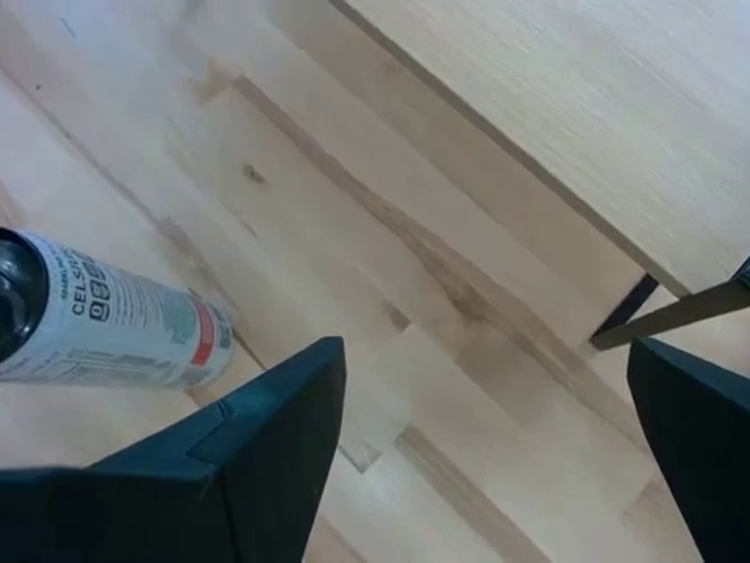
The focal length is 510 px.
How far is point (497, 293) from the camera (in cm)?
33.5
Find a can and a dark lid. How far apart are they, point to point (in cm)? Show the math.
Can: at (67, 321), depth ~ 18.7 cm
Dark lid: at (2, 274), depth ~ 18.0 cm
Gap across the image ~ 2.5 cm
Depth gap = 18.7 - 18.0 = 0.7 cm
Total distance = sqrt(gap across the image**2 + depth gap**2) = sqrt(2.5**2 + 0.7**2) = 2.6 cm
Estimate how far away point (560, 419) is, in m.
0.32
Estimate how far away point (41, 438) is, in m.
0.32
